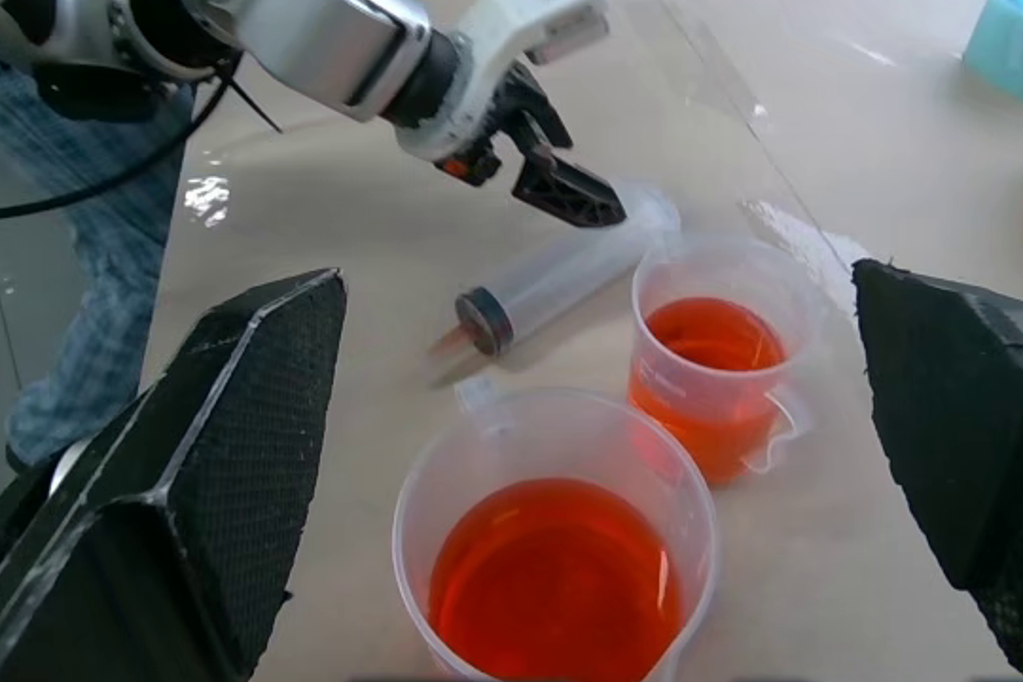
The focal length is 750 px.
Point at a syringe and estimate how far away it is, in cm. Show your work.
Position in the image: (544, 281)
Endpoints: (534, 253), (572, 305)
Span in the image = sqrt((572 - 534)**2 + (305 - 253)**2) = 64 px
True span ~ 3.4 cm
Depth = focal length * true span / span in the image = 750 * 3.4 / 64 = 39.8 cm
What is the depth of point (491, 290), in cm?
37.7
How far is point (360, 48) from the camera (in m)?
0.32
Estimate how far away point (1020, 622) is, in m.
0.07
